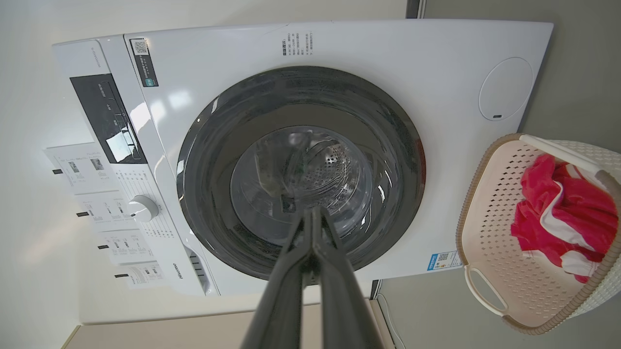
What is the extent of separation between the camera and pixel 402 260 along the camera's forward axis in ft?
2.265

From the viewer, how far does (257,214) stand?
613 mm

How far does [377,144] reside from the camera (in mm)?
488

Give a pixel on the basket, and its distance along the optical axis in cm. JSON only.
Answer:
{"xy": [490, 209], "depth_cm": 50.2}

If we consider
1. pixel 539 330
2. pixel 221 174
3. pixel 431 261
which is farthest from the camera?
pixel 431 261

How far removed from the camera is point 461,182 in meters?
0.560

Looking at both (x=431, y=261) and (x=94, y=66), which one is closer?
(x=94, y=66)

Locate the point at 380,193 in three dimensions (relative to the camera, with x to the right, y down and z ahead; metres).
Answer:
(0.159, -0.003, 0.552)

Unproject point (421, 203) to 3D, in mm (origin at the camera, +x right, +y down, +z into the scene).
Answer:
(270, 22, 585)

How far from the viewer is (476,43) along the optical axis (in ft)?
1.350

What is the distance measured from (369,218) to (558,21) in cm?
51.3

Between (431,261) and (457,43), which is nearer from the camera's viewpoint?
(457,43)

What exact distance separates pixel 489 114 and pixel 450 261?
43.0cm

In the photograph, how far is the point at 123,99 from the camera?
17.51 inches

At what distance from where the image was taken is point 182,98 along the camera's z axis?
0.432 m

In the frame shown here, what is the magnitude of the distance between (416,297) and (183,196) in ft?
3.705

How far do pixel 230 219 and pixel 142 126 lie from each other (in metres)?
0.266

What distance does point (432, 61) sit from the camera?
42.2 centimetres
